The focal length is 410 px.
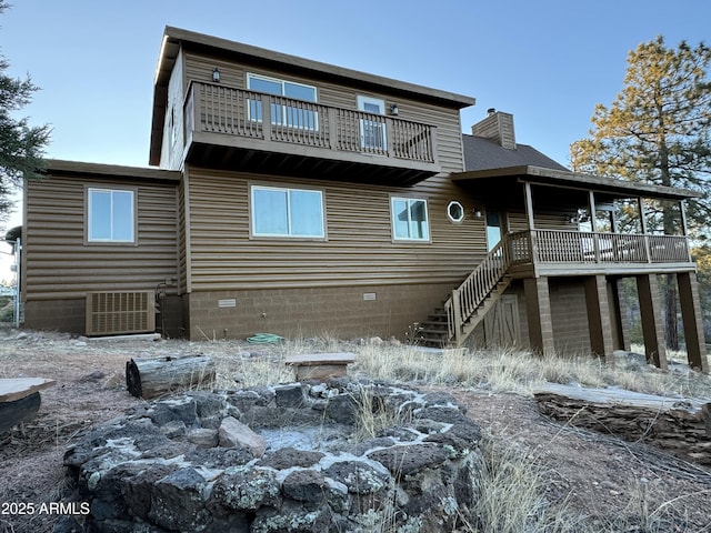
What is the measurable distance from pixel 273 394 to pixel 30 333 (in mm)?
6824

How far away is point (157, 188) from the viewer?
9539 millimetres

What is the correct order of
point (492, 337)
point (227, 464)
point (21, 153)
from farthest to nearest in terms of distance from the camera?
point (492, 337)
point (21, 153)
point (227, 464)

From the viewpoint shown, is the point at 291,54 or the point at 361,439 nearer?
the point at 361,439

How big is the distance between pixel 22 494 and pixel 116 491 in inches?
31.9

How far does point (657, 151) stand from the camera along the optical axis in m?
17.7

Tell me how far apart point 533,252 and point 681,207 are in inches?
275

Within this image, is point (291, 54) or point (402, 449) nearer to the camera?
point (402, 449)

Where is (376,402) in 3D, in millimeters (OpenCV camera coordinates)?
(179, 1183, 3555)

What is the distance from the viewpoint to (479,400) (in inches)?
158

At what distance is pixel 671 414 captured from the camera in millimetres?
3143

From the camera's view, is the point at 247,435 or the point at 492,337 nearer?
the point at 247,435

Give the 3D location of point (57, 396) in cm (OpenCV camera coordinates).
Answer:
(-276, 121, 378)

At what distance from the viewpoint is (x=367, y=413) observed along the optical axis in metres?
3.25

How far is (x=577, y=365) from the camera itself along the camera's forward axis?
267 inches

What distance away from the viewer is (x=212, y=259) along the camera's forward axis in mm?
8938

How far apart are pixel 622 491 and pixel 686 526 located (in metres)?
0.34

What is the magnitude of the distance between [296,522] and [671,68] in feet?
76.0

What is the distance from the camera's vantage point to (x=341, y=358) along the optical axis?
4.27 metres

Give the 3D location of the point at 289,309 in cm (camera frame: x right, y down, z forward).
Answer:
(-156, 101, 966)

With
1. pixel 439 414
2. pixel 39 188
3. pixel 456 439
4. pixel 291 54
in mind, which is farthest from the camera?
pixel 291 54

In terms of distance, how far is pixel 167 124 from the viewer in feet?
39.7

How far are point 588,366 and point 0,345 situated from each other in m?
9.41
